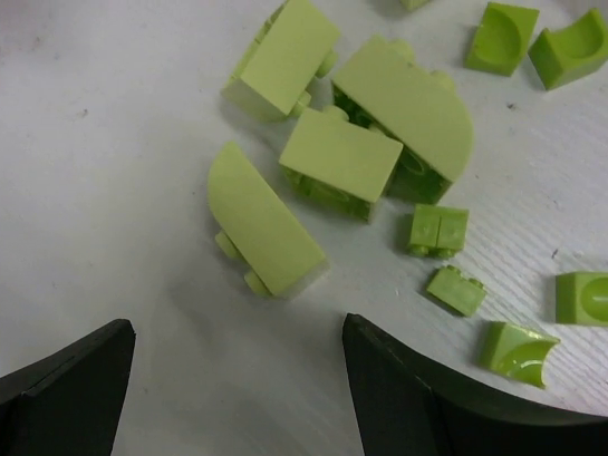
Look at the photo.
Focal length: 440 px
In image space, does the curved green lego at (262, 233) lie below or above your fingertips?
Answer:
above
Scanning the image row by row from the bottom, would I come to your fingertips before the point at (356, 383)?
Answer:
no
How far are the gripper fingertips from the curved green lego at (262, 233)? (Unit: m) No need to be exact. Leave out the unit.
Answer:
0.04
